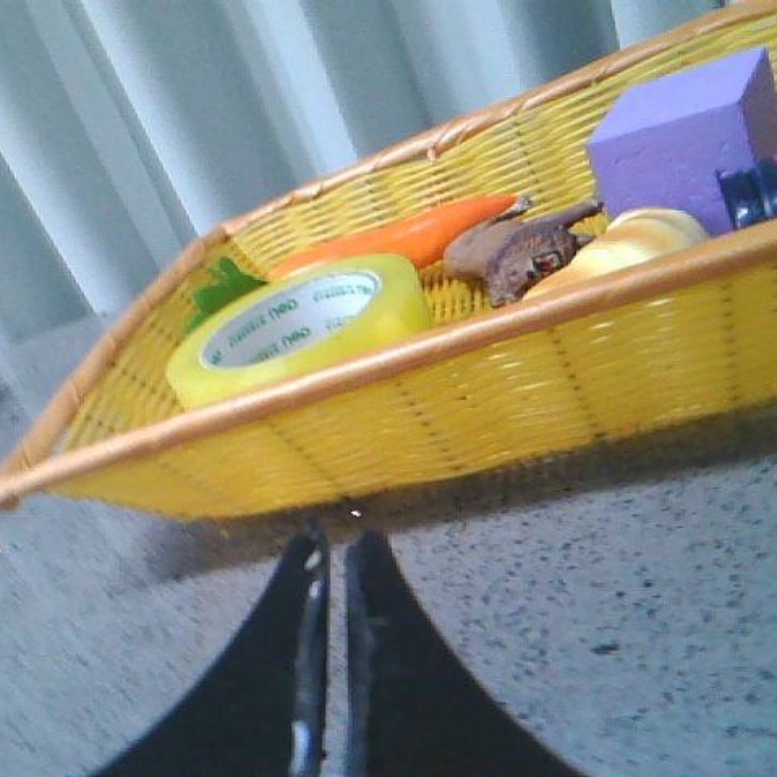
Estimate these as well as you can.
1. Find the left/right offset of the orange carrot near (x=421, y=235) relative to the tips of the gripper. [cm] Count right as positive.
+5.3
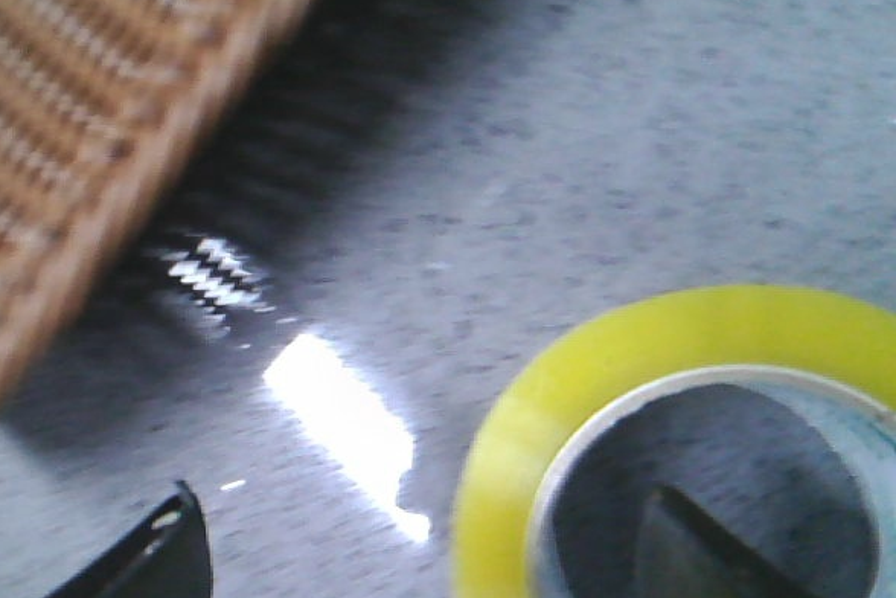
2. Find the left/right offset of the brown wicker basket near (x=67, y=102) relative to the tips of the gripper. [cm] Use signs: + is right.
-10.1
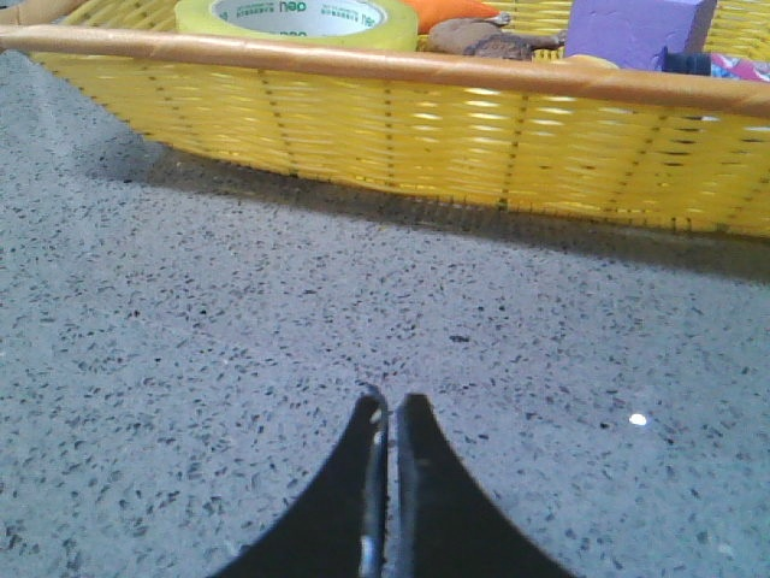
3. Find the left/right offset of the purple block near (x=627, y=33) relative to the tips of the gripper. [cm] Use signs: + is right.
+12.6
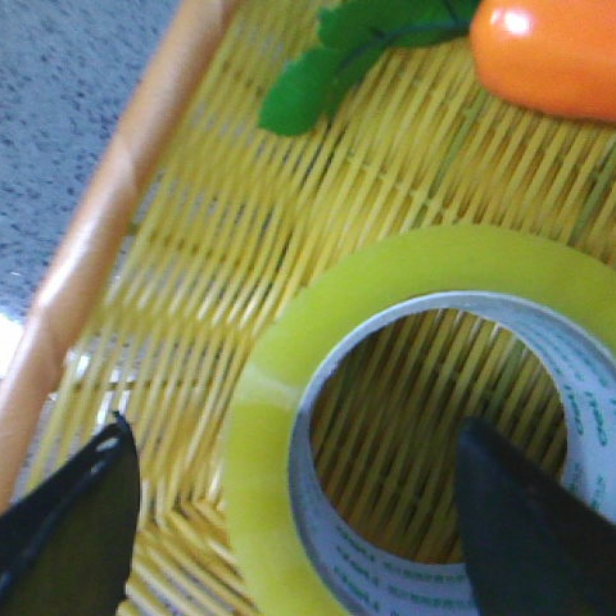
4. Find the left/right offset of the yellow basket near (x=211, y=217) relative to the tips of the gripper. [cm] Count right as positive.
-2.2
